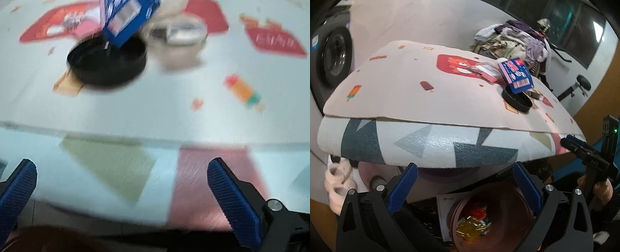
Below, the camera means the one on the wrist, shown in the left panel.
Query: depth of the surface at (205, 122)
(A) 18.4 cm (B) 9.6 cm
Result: (A) 18.4 cm
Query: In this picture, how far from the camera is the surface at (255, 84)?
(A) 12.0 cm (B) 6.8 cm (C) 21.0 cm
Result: (C) 21.0 cm
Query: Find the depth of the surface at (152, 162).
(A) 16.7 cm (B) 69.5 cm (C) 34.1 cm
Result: (A) 16.7 cm
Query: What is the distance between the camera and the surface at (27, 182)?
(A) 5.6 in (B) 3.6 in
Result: (B) 3.6 in
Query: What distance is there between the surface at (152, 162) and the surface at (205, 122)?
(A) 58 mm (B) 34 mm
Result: (A) 58 mm
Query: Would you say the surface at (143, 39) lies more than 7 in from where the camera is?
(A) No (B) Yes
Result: (B) Yes
